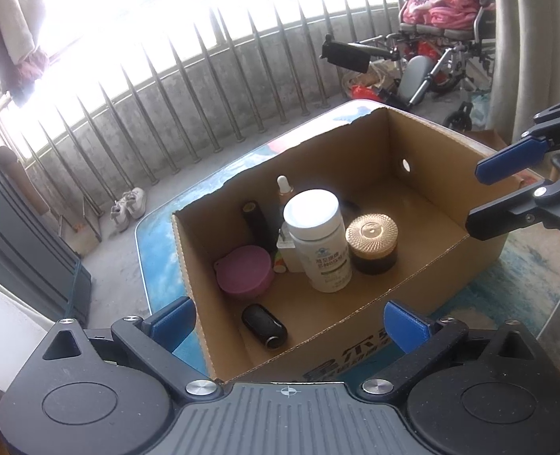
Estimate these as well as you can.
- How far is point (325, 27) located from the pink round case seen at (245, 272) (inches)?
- That's roughly 63.8 in.
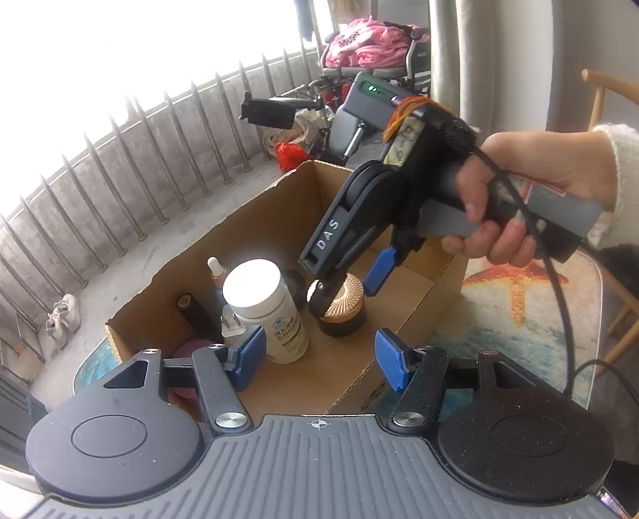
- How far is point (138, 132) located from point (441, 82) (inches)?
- That's roughly 53.6 in.
